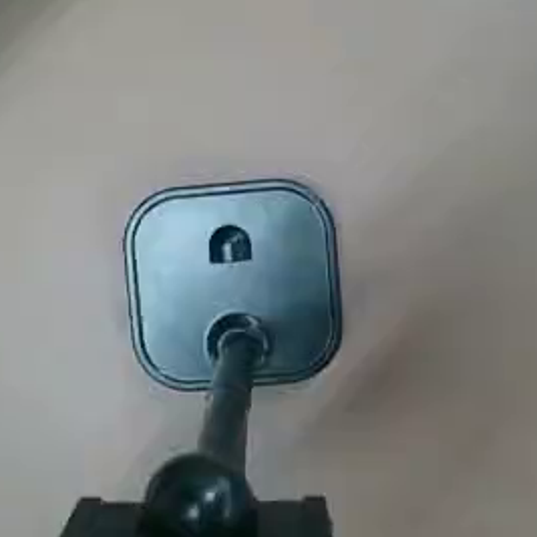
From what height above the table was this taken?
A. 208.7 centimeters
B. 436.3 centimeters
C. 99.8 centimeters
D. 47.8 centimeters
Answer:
D
